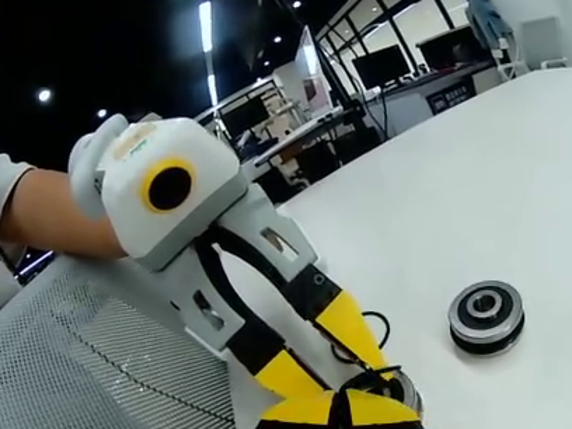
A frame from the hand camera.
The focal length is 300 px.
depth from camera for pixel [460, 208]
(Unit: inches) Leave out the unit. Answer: 9.9
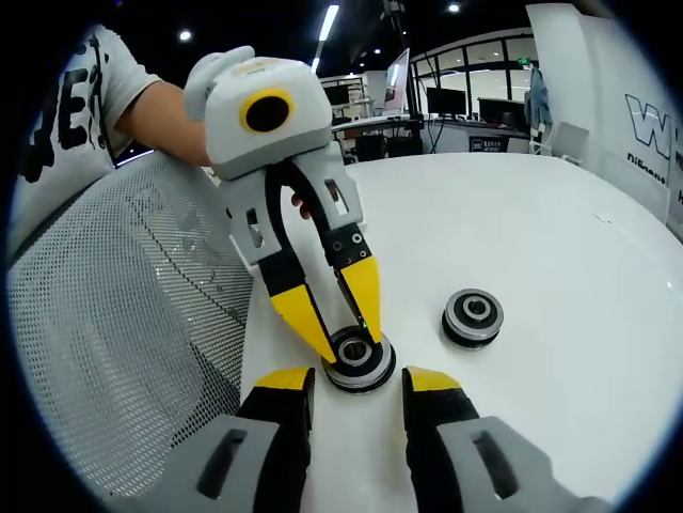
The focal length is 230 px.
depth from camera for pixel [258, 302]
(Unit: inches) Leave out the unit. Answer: 7.7
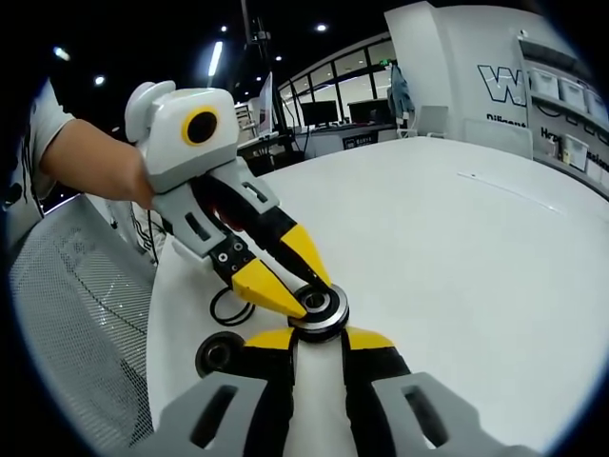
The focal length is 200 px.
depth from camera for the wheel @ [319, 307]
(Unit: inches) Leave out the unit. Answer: 4.9
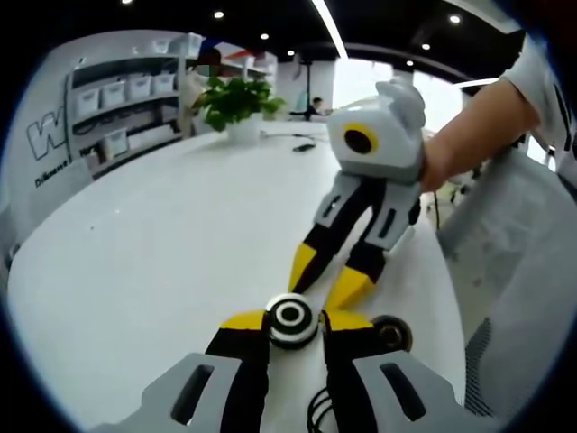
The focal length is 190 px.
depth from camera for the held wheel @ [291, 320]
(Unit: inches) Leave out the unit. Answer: 4.8
